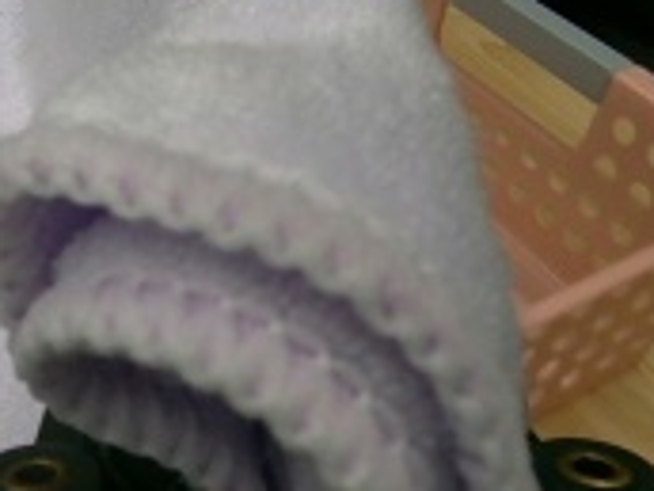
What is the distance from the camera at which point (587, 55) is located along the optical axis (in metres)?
0.29

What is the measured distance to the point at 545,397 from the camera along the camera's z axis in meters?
0.27

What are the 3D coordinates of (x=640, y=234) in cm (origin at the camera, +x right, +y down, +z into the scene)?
(10.0, -0.3, 28.9)

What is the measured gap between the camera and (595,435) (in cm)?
28.3

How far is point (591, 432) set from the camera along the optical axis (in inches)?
11.19

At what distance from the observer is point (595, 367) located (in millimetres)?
275

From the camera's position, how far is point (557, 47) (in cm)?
29.6

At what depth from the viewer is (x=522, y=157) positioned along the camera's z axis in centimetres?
32.2

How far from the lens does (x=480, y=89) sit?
1.090ft

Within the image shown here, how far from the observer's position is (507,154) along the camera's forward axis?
0.33 meters
